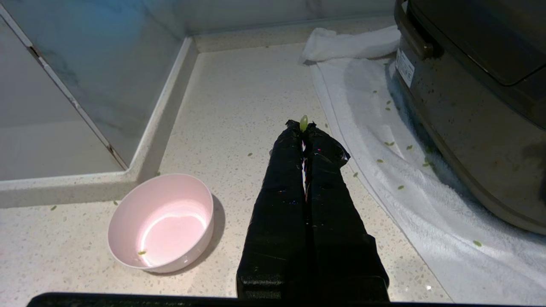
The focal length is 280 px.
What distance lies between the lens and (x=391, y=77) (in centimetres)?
49.6

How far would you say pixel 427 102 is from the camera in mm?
341

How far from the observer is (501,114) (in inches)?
9.09

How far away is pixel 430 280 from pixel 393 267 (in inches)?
1.42

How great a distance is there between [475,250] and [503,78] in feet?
0.581

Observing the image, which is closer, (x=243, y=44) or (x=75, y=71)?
(x=75, y=71)

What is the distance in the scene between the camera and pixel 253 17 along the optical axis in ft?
1.940

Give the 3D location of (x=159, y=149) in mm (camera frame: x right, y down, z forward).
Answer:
(-173, -13, 420)

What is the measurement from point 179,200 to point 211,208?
0.238 feet

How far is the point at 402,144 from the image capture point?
0.392 meters

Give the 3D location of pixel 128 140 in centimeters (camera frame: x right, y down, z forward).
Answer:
(-19.5, -2.4, 36.9)

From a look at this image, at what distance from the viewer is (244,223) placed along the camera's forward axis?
0.343 meters

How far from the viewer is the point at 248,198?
1.196ft

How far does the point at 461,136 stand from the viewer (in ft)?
0.943

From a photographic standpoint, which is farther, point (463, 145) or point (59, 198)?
point (59, 198)

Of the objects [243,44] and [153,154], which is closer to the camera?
[153,154]

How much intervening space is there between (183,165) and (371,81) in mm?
357
